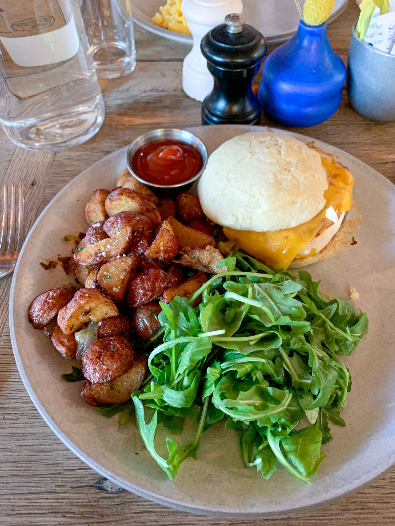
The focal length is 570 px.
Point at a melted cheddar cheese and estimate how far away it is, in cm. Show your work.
Pixel: (300, 234)
Edge pixels: (254, 256), (353, 180)
Apparent size = sqrt((353 - 254)^2 + (256 - 180)^2) = 125 px
Actual size: about 9.4 cm
Depth = focal length * actual size / apparent size = 570 * 9.4 / 125 = 42.9 cm
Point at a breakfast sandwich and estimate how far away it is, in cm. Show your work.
Pixel: (280, 198)
Edge pixels: (207, 166), (354, 233)
Apparent size = sqrt((354 - 207)^2 + (233 - 166)^2) = 162 px
Actual size: about 12.1 cm
Depth = focal length * actual size / apparent size = 570 * 12.1 / 162 = 42.6 cm
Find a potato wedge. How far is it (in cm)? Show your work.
Pixel: (116, 386)
Edge pixels: (86, 402), (146, 369)
Apparent size = sqrt((146 - 86)^2 + (402 - 369)^2) = 68 px
Actual size: about 4.4 cm
Depth = focal length * actual size / apparent size = 570 * 4.4 / 68 = 36.9 cm
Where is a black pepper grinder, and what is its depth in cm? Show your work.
Pixel: (233, 72)
Edge pixels: (229, 123), (236, 13)
Apparent size = sqrt((236 - 229)^2 + (123 - 13)^2) = 110 px
Actual size: about 9.3 cm
Depth = focal length * actual size / apparent size = 570 * 9.3 / 110 = 48.2 cm
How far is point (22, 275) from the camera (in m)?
0.410
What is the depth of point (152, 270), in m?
0.391
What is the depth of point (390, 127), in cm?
55.1
